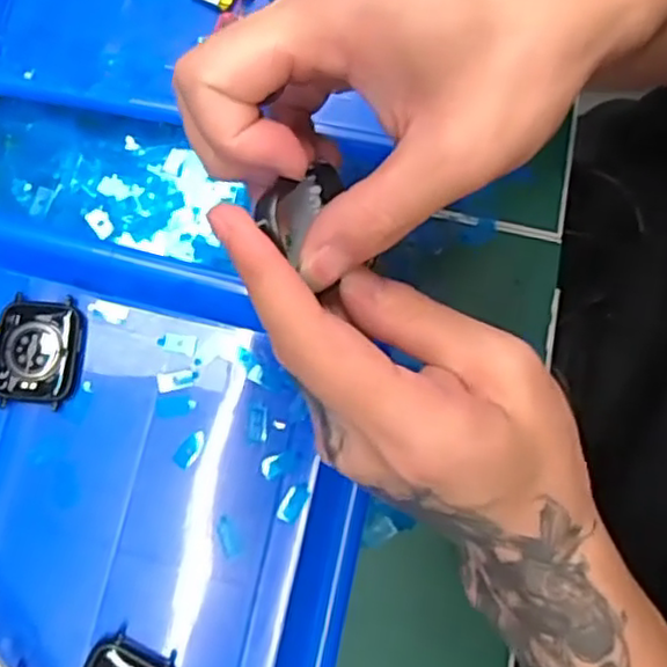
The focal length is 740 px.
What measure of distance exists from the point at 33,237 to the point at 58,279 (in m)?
0.026

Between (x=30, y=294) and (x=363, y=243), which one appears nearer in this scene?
(x=363, y=243)

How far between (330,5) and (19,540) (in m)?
0.255

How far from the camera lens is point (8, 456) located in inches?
12.61

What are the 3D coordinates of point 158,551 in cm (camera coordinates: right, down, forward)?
(-7.7, 8.9, 32.7)

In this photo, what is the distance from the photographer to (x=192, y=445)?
12.84 inches

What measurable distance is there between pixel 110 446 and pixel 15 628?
0.262 feet

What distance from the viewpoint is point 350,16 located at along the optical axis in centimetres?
18.5

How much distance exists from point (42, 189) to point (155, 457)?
0.439ft

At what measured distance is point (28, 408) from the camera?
1.056 ft

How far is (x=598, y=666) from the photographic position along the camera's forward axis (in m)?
0.264

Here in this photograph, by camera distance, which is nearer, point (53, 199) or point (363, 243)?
point (363, 243)

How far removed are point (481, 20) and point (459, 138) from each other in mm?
32

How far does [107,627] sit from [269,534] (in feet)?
0.250

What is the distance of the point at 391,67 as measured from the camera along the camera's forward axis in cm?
19.4

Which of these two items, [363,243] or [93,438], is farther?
[93,438]

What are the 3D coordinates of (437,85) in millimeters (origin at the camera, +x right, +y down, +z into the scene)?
(27, -69, 197)

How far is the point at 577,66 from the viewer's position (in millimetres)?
208

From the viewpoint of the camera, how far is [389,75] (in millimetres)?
195

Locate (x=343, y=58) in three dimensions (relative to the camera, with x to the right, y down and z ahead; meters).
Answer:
(0.002, -0.075, 0.191)

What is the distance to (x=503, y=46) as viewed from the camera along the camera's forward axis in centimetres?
19.8
